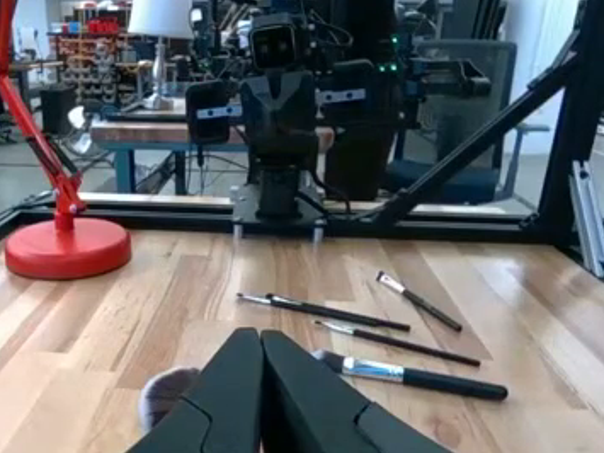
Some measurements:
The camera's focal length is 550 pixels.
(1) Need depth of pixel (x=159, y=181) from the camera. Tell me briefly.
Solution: 2381 millimetres, roughly.
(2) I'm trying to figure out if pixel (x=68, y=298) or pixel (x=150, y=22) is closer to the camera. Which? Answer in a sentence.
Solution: The closer one is pixel (x=68, y=298).
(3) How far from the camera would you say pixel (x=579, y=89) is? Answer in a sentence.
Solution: I'd estimate 715 millimetres.
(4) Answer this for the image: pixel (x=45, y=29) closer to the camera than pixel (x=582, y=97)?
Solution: no
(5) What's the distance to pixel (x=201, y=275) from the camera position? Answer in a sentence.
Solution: It's 607 millimetres away.
